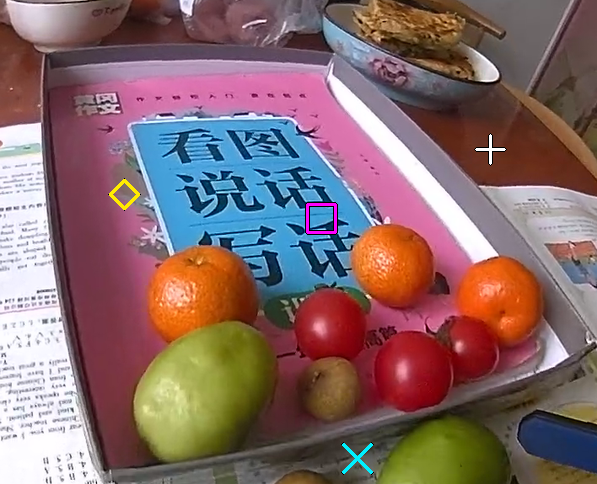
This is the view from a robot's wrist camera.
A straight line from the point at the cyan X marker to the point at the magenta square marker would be 13.2 centimetres long.
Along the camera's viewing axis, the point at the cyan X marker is 18.7 centimetres out.
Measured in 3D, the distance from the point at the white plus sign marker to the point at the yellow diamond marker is 33.5 centimetres.
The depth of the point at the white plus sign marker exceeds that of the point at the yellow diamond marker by 19.8 centimetres.
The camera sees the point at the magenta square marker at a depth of 27.8 centimetres.
